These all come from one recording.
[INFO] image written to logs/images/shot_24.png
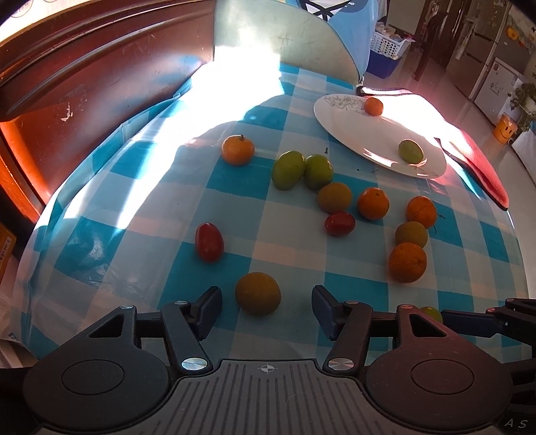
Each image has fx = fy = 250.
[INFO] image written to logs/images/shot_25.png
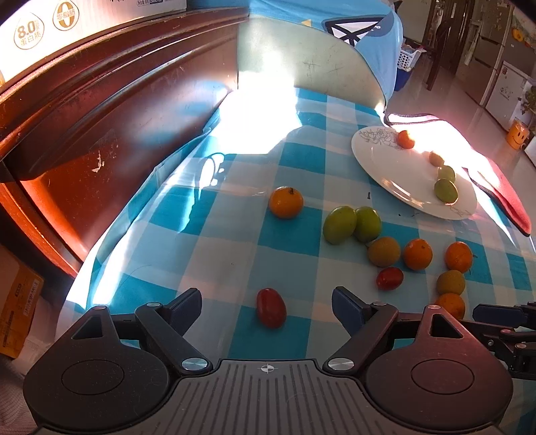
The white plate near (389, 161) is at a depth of 31 cm.
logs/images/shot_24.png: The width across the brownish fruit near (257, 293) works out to 3 cm.
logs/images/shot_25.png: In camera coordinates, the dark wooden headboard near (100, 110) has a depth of 15 cm.
